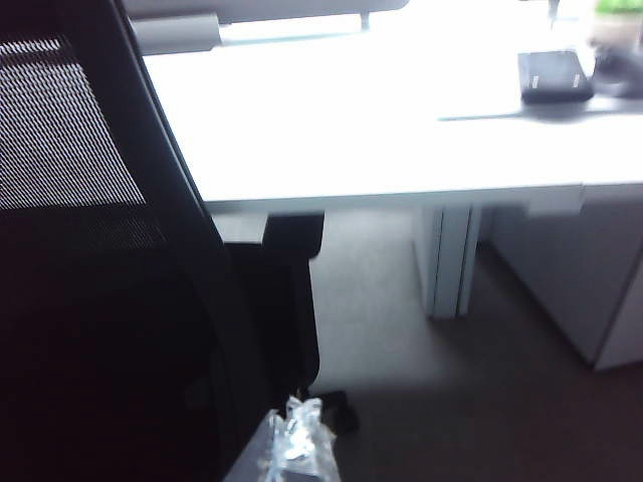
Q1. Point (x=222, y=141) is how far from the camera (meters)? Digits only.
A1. 0.604

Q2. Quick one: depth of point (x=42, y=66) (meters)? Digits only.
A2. 0.295

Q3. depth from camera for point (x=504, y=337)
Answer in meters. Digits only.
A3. 1.228

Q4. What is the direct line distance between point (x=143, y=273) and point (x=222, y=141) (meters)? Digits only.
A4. 0.232

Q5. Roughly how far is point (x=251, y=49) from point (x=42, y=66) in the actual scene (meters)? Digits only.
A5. 0.714

